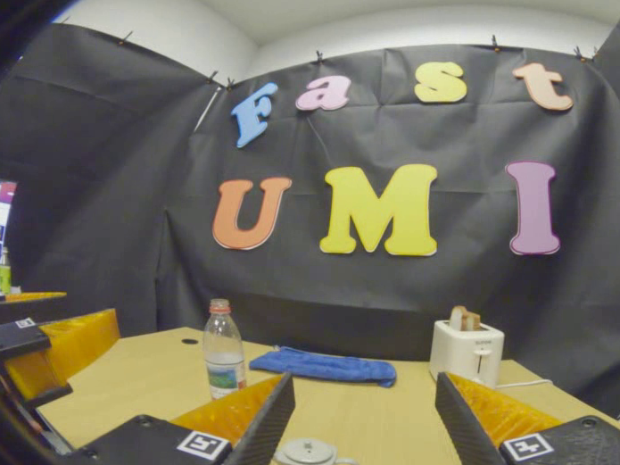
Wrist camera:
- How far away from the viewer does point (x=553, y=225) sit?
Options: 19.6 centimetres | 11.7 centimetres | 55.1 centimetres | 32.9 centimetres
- 55.1 centimetres
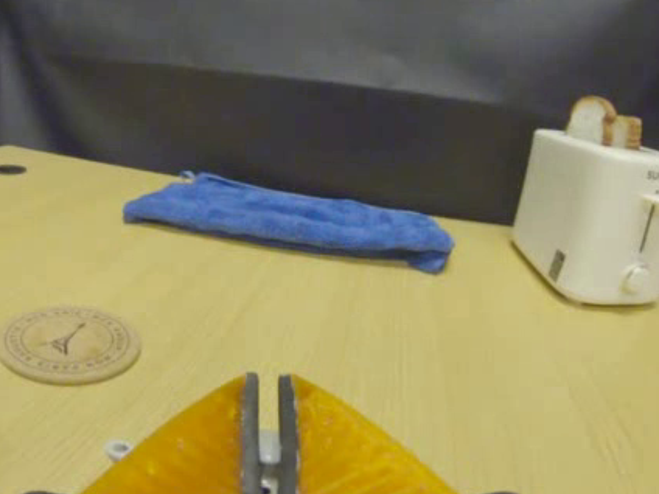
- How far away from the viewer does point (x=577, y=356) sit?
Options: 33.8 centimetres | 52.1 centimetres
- 33.8 centimetres
